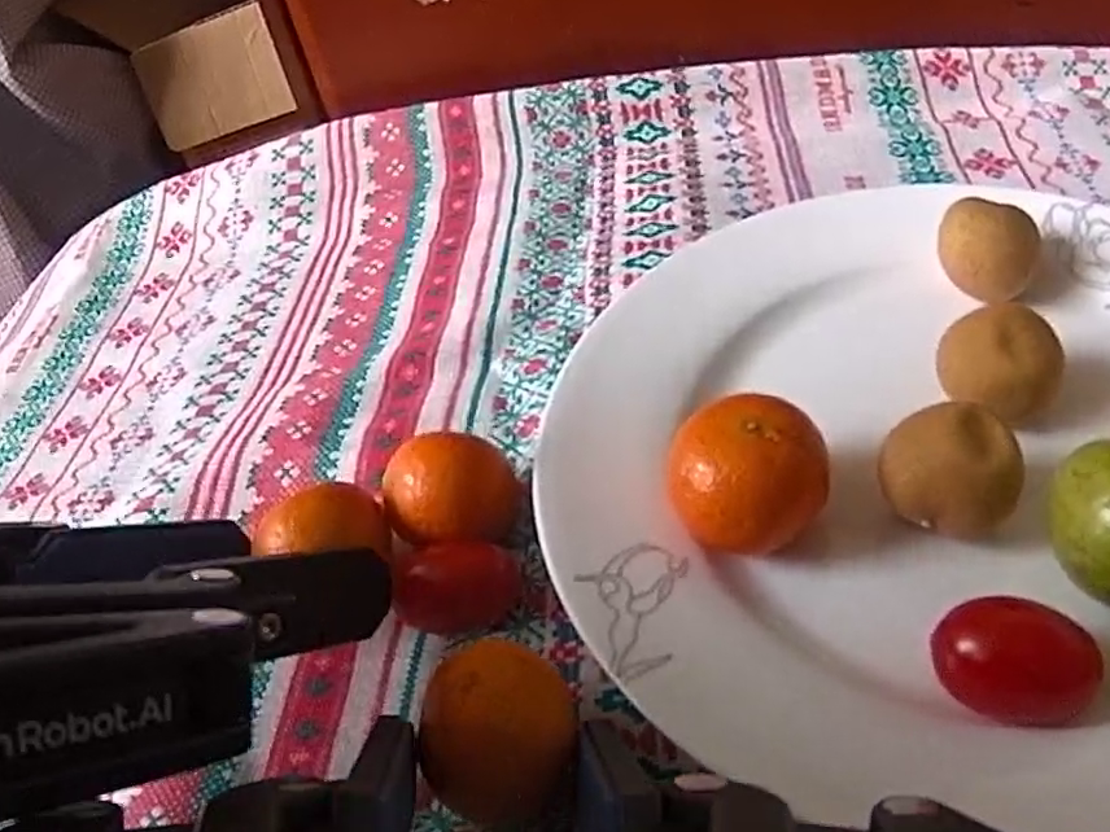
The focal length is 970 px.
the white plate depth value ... 163 mm.
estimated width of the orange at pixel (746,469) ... 31 mm.
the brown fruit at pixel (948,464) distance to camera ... 167 mm.
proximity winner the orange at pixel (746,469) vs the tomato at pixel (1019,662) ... The tomato.
